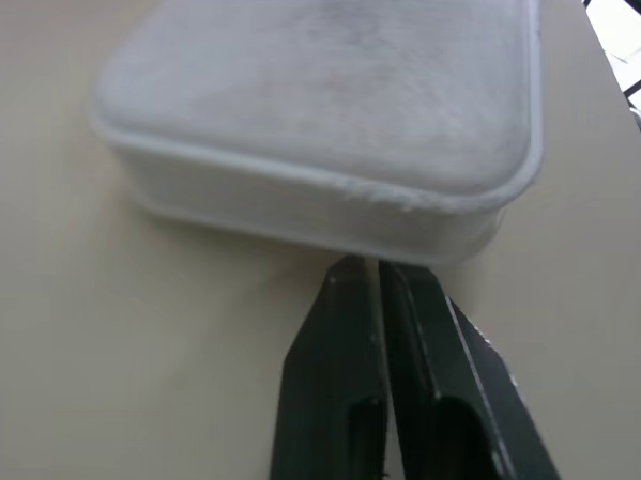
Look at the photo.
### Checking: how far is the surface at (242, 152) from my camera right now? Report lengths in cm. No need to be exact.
~7 centimeters

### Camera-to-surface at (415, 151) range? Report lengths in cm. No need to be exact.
~7 centimeters

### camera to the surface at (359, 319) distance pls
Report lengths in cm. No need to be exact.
~7 centimeters

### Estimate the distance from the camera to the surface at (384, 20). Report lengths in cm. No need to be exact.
~10 centimeters

